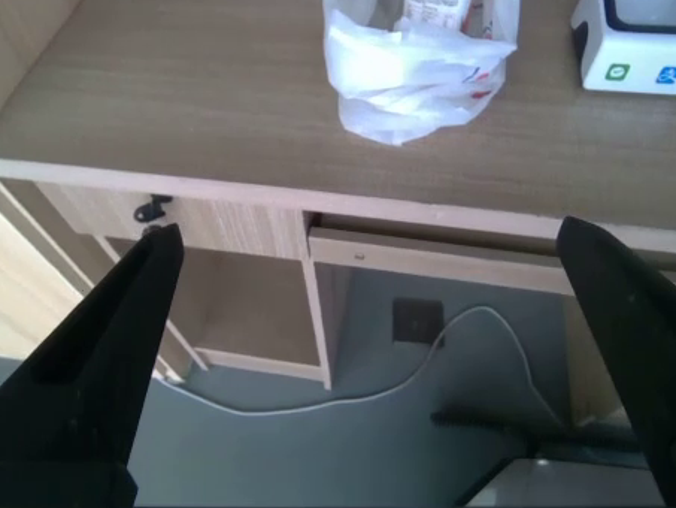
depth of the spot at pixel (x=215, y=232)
50.5 centimetres
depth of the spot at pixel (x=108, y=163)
42.5 centimetres
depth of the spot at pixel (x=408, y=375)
99.2 centimetres
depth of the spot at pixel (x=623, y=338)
10.1 centimetres
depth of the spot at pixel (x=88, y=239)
60.6 centimetres
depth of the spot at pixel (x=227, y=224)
49.0 centimetres
